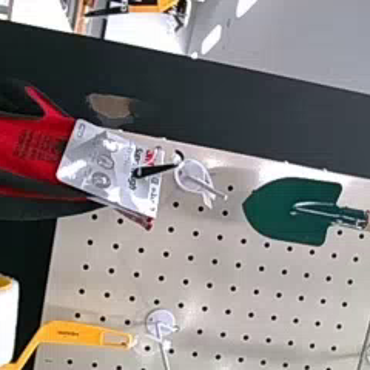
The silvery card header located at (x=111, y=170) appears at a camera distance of 271 mm.
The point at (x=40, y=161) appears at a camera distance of 249 mm.
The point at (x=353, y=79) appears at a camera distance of 1710 mm.
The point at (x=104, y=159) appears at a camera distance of 273 mm.
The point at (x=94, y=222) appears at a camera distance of 360 mm.
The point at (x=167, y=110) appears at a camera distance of 406 mm.
